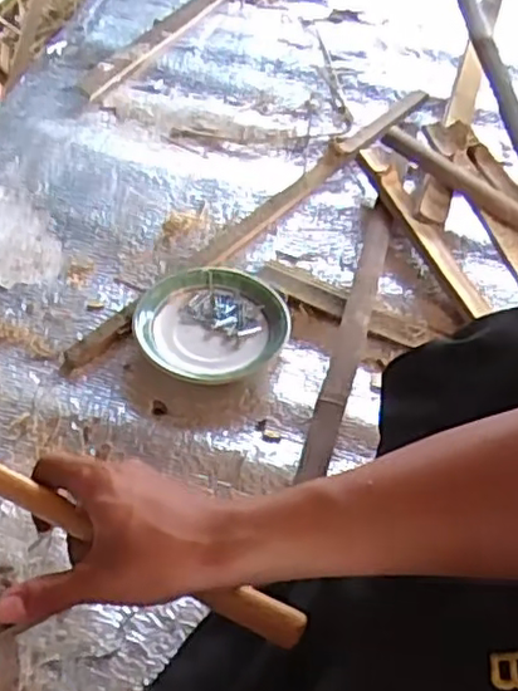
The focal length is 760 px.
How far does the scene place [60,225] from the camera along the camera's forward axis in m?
0.746

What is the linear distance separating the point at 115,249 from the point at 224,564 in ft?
1.382

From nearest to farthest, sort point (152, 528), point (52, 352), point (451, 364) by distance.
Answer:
point (152, 528), point (451, 364), point (52, 352)

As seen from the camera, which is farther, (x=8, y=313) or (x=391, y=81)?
(x=391, y=81)

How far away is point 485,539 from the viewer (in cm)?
36.3

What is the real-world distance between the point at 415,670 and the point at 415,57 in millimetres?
751

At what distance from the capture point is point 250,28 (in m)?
0.951

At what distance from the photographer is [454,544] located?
36.7 cm

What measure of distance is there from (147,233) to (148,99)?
224mm

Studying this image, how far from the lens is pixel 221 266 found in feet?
2.350

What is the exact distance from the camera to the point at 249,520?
14.92 inches

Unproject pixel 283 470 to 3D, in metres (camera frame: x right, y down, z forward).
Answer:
(0.018, 0.096, 0.592)

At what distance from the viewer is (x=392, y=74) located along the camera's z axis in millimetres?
906

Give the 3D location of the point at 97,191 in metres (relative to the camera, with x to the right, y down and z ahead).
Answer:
(-0.166, -0.158, 0.767)

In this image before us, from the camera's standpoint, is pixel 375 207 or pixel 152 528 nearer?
pixel 152 528

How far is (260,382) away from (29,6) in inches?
59.92

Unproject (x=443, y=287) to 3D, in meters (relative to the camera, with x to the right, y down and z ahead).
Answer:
(0.166, -0.053, 0.701)

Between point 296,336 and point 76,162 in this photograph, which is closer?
point 296,336

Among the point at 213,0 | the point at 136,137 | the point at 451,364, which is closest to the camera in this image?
the point at 451,364

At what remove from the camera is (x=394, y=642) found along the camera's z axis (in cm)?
40.3

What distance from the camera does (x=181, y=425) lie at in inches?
24.23

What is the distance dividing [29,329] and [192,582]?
0.358 metres

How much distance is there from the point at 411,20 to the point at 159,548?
820 mm
